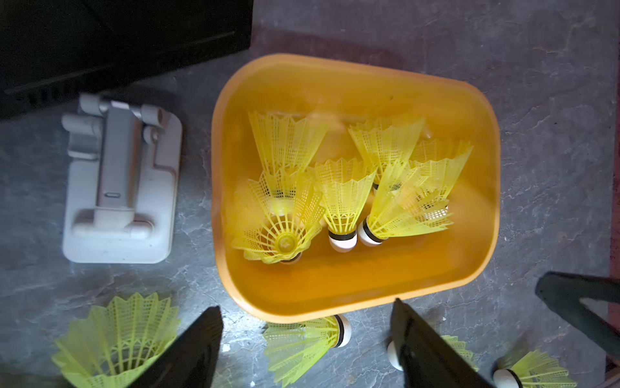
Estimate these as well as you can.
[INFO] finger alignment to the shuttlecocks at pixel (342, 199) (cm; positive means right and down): [2.8, -0.8]
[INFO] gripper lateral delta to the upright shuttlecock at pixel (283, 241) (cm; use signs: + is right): -1.9
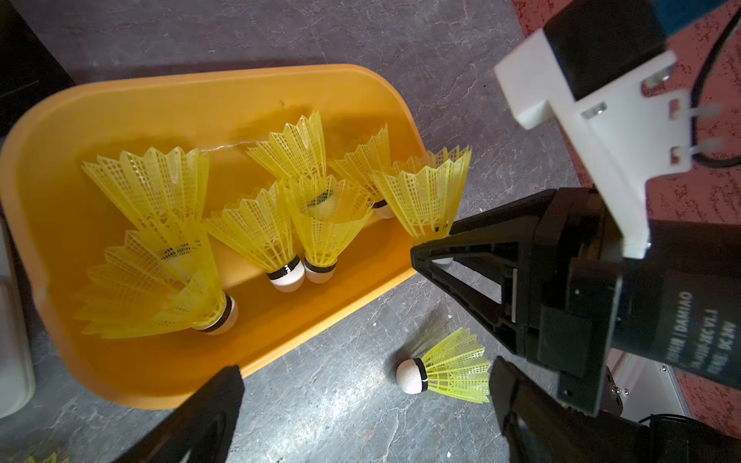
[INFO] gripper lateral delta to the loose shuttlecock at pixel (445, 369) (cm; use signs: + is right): 7.2
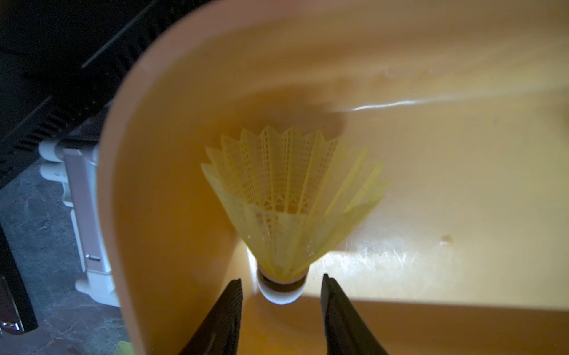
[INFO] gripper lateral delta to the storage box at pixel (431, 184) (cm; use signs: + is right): 7.1
